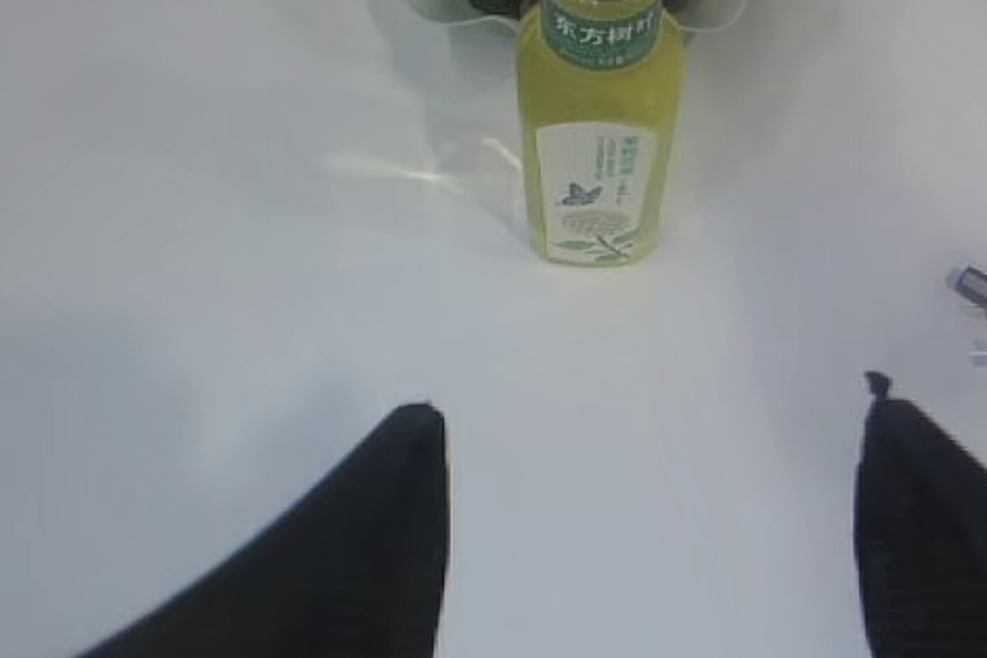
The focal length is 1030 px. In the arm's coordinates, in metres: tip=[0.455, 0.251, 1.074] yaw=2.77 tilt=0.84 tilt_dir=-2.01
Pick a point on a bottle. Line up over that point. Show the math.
Bottle: pixel (596, 74)
Where the gripper would land: (578, 655)
Offset right in the image ≈ -0.003 m
Offset up in the image ≈ 0.171 m
Image right, in the arm's axes = (cos(yaw), sin(yaw)) = (cos(2.77), sin(2.77)) = (-0.932, 0.363)
Image up, in the arm's axes = (-sin(yaw), cos(yaw)) = (-0.363, -0.932)
Move = offset right × image right + offset up × image up = -0.003 × (-0.932, 0.363) + 0.171 × (-0.363, -0.932) = (-0.059, -0.160) m
New position = tip + move = (0.455, 0.251) + (-0.059, -0.160) = (0.396, 0.091) m
Distance to move = √((-0.059)² + (-0.160)²) = 0.171 m
Lined up already (within 0.02 m)? 0.171 ≥ 0.02, so no
